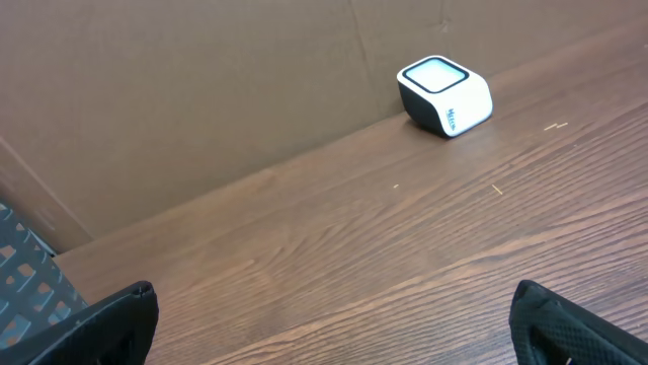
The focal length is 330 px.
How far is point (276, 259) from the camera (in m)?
0.394
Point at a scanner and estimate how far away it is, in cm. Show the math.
Location: (444, 96)
Edges: (408, 113), (481, 76)
Size in pixels = √((481 - 408)² + (113 - 76)²) = 82 px
Actual size ≈ 11.7 cm
Distance from the camera = focal length × actual size / size in pixels = 330 × 11.7 / 82 = 47.1 cm
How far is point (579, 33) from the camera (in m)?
0.604
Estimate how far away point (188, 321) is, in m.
0.358
